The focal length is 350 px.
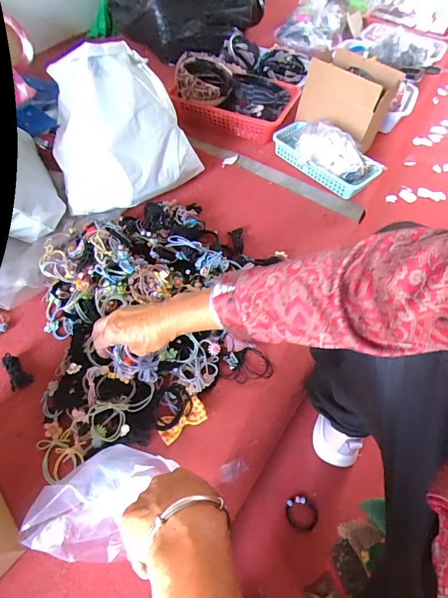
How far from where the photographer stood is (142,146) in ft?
2.278

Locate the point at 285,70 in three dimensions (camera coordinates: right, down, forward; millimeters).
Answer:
(183, -679, 1029)

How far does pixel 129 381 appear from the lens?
19.67 inches

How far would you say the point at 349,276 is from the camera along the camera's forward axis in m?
0.287

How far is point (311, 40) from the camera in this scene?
121.5cm

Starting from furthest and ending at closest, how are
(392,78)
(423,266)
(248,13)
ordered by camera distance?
(248,13) > (392,78) > (423,266)

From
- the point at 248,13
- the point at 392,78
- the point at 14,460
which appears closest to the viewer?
the point at 14,460

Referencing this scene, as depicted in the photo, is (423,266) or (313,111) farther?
(313,111)

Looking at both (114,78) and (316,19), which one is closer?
(114,78)

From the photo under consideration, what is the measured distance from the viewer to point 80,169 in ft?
2.269

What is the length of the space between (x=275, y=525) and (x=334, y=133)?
81.9 centimetres

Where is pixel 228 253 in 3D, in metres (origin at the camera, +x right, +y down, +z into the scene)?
(0.009, -0.094, 0.719)

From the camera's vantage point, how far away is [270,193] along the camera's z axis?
837 millimetres

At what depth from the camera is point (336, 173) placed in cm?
81.0

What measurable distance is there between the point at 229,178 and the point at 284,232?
0.219m

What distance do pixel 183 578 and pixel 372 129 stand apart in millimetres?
1114

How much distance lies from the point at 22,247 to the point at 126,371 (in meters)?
0.410

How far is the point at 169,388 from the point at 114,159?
1.462ft

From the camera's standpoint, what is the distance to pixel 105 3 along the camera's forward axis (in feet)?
3.816

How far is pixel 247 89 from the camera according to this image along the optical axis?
2.901 ft

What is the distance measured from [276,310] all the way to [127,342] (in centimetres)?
20.3

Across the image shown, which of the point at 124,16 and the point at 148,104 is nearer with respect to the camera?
the point at 148,104

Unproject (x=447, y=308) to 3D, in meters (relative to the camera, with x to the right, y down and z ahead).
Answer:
(0.143, 0.006, 0.221)
